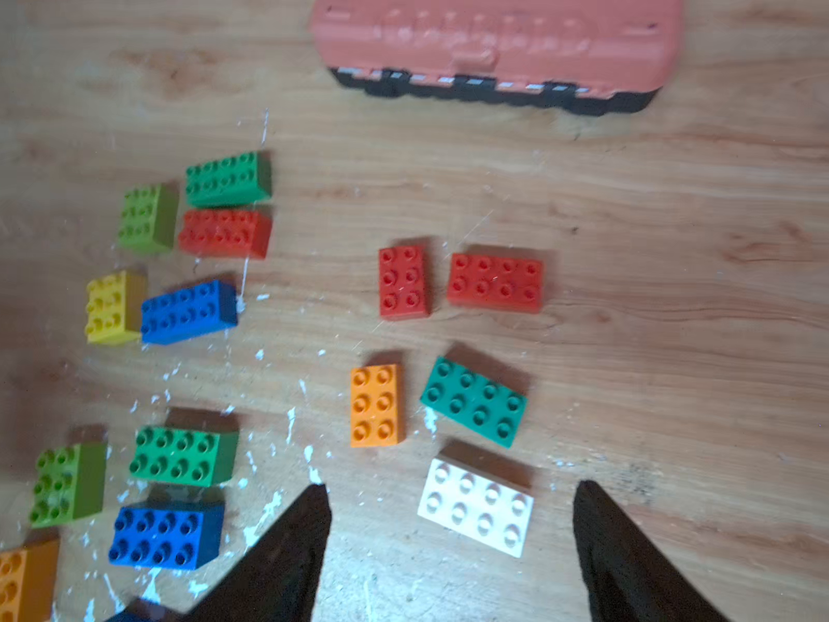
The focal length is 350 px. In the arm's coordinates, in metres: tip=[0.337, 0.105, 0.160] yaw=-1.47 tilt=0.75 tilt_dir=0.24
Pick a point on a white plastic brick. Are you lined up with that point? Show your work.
White plastic brick: pixel (466, 502)
Spot straight below the gripper: (485, 449)
Offset right in the picture ≈ -0.012 m
Offset up in the picture ≈ -0.026 m
Picture right, in the arm's axes = (cos(yaw), sin(yaw)) = (cos(-1.47), sin(-1.47)) = (0.101, -0.995)
Picture up, in the arm's axes = (-sin(yaw), cos(yaw)) = (0.995, 0.101)
Move = offset right × picture right + offset up × picture up = -0.012 × (0.101, -0.995) + (-0.026) × (0.995, 0.101) = (-0.027, 0.009) m
Goal = tip + move = (0.337, 0.105) + (-0.027, 0.009) = (0.310, 0.114) m
Length of the move = √((-0.027)² + 0.009²) = 0.028 m
Lined up (within 0.02 m)? 0.028 ≥ 0.02, so no
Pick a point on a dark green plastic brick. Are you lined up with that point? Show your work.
Dark green plastic brick: pixel (179, 456)
Spot straight below the gripper: (485, 449)
Offset right in the picture ≈ -0.209 m
Offset up in the picture ≈ -0.006 m
Picture right, in the arm's axes = (cos(yaw), sin(yaw)) = (cos(-1.47), sin(-1.47)) = (0.101, -0.995)
Picture up, in the arm's axes = (-sin(yaw), cos(yaw)) = (0.995, 0.101)
Move = offset right × picture right + offset up × picture up = -0.209 × (0.101, -0.995) + (-0.006) × (0.995, 0.101) = (-0.027, 0.207) m
Goal = tip + move = (0.337, 0.105) + (-0.027, 0.207) = (0.310, 0.312) m
Length of the move = √((-0.027)² + 0.207²) = 0.209 m
Lined up (within 0.02 m)? 0.209 ≥ 0.02, so no
